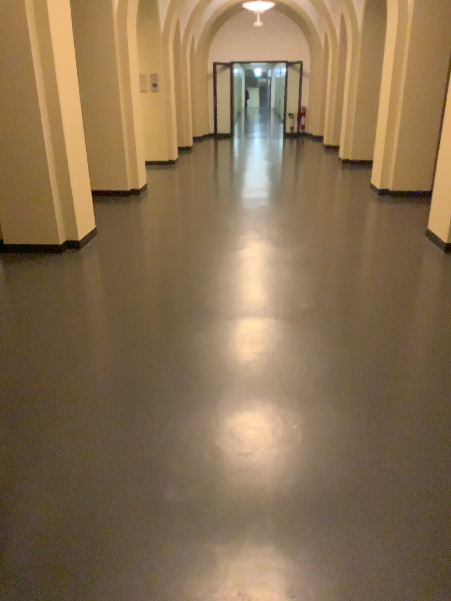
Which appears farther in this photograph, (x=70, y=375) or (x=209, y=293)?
(x=209, y=293)

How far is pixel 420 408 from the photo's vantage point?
237 centimetres

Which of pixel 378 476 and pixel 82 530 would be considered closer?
pixel 82 530

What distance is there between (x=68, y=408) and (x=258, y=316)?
142 centimetres

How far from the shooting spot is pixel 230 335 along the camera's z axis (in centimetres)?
309

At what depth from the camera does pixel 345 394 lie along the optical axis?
248 cm

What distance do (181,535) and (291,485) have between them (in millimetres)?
463

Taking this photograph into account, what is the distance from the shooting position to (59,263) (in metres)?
4.46

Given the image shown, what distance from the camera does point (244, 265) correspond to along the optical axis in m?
4.30

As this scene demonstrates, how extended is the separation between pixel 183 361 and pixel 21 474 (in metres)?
1.06

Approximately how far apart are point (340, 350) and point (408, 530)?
128cm

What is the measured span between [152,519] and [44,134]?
144 inches

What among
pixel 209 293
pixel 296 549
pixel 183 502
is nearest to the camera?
pixel 296 549

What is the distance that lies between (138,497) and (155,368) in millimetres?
943

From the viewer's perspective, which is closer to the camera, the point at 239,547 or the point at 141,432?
the point at 239,547

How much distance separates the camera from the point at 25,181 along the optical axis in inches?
177

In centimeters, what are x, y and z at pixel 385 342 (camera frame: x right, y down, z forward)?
(96, 29, 297)

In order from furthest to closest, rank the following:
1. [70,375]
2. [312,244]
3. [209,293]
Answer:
1. [312,244]
2. [209,293]
3. [70,375]

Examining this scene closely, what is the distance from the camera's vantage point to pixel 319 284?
3.88 metres

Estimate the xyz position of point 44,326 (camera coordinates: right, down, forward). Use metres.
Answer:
(-1.18, 0.21, 3.25)

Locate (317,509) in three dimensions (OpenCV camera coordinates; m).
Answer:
(0.34, 0.78, 1.80)

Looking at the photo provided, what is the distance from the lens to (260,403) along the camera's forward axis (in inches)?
95.2

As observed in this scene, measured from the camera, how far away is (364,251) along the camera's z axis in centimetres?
461
